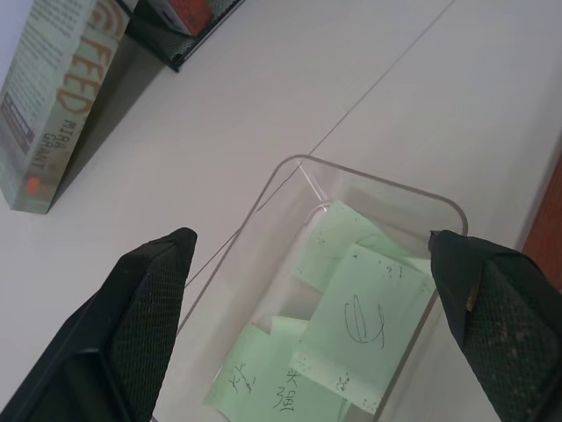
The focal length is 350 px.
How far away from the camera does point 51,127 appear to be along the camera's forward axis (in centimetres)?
31.7

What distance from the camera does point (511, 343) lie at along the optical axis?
0.06 meters

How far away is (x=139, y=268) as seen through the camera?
70 mm

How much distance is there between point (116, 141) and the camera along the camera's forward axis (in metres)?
0.36

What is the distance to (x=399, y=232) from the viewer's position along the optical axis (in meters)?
0.20

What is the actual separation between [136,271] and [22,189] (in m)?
0.35

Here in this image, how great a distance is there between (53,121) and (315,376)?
316 mm

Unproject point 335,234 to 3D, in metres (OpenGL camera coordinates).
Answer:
(0.031, -0.011, -0.198)

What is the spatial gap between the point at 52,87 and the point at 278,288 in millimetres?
285

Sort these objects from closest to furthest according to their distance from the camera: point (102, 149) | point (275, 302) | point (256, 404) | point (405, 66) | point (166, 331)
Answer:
point (166, 331)
point (256, 404)
point (275, 302)
point (405, 66)
point (102, 149)

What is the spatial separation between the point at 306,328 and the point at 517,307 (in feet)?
0.44

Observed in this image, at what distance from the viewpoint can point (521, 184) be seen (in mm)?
182

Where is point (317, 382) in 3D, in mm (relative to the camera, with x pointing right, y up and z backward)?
(18, -84, -173)

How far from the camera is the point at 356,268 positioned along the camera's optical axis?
0.607 feet

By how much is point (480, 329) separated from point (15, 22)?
53.0 cm

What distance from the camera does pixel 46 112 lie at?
317mm

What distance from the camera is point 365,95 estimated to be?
252 millimetres

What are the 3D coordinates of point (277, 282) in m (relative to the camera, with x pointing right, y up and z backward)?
(-0.002, -0.042, -0.217)

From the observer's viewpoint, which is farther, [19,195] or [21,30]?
[21,30]

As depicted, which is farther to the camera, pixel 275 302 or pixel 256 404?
pixel 275 302

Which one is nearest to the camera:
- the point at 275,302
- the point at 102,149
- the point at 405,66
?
the point at 275,302

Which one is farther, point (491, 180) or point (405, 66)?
point (405, 66)

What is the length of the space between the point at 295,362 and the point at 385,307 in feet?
0.18
